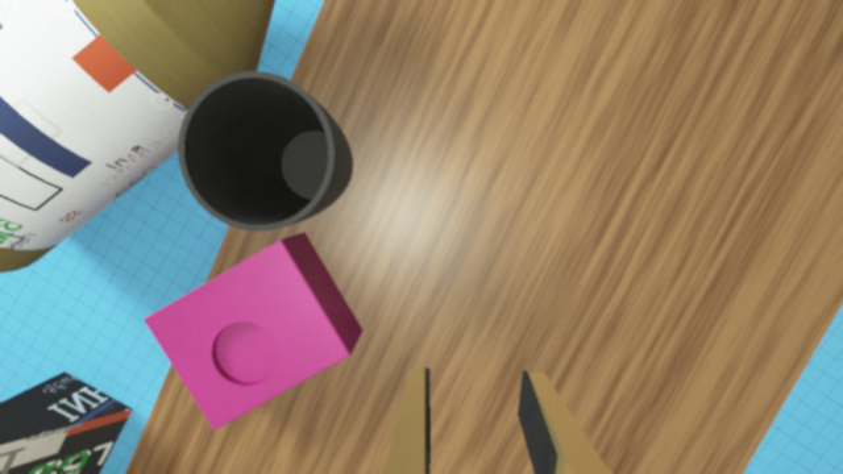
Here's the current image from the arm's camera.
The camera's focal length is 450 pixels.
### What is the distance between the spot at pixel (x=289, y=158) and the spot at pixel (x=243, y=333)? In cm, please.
7.6 centimetres

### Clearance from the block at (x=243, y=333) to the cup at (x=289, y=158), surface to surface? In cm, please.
0.9 centimetres

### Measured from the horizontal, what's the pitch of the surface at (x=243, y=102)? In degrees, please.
87 deg

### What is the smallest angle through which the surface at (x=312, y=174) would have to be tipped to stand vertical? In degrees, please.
90 deg

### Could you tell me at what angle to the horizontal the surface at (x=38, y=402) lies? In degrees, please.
90 deg

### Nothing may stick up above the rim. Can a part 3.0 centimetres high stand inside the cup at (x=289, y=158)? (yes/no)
Yes

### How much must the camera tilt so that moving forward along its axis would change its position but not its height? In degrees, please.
84 deg

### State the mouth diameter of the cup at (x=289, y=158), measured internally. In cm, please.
4.2 centimetres

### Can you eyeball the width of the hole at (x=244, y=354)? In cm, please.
2.6 centimetres

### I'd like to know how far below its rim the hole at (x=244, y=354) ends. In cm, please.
0.4 centimetres

